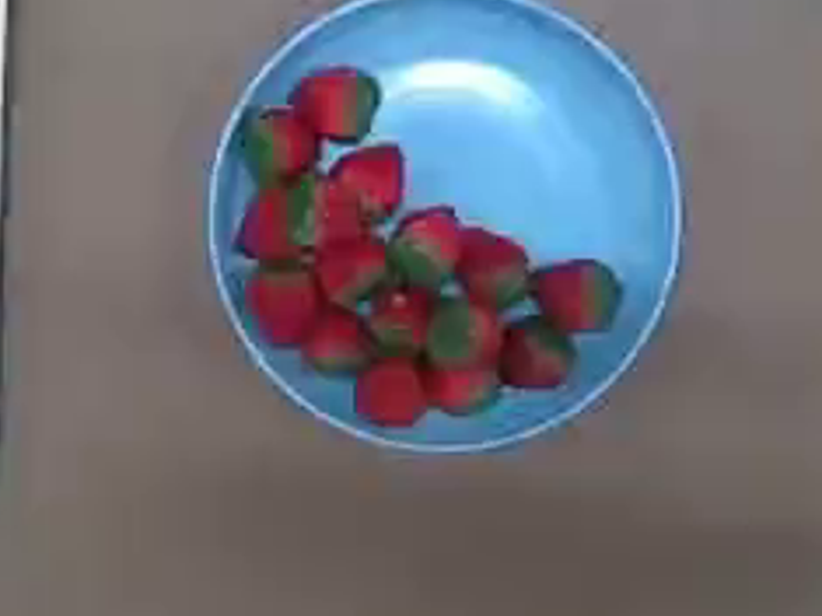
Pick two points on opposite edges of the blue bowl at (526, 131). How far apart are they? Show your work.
Real size: about 19.8 cm
Edges: (211, 218), (680, 218)
Size in pixels = 680 - 211 = 469 px
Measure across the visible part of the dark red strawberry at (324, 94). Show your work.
Real size: about 3.5 cm
Edges: (297, 81), (372, 119)
Size in pixels = sqrt((372 - 297)^2 + (119 - 81)^2) = 84 px
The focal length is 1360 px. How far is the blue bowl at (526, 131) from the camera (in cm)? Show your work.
Distance = focal length * real size / size in pixels = 1360 * 19.8 / 469 = 57.4 cm
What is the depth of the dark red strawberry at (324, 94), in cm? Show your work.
Distance = focal length * real size / size in pixels = 1360 * 3.5 / 84 = 56.7 cm
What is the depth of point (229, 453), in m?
0.61
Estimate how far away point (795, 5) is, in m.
0.58
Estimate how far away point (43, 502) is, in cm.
61.8
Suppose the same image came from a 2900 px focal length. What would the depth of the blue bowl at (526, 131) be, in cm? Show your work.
Distance = focal length * real size / size in pixels = 2900 * 19.8 / 469 = 122.4 cm
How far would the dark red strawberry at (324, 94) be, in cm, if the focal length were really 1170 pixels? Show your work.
Distance = focal length * real size / size in pixels = 1170 * 3.5 / 84 = 48.8 cm
